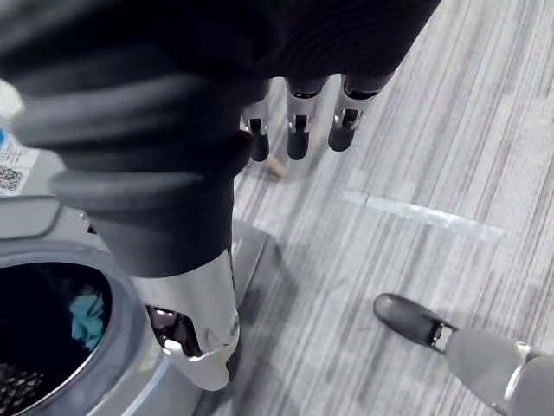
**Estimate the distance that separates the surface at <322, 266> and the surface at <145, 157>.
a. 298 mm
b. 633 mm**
b

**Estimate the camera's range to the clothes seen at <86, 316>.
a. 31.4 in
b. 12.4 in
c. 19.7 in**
c

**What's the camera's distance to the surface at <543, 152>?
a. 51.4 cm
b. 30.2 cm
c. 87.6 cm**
a

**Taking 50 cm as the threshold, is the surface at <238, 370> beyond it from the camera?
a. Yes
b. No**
a

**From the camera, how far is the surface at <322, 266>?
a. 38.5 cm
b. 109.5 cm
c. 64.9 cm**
c

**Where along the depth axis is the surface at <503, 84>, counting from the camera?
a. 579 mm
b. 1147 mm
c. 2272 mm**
a

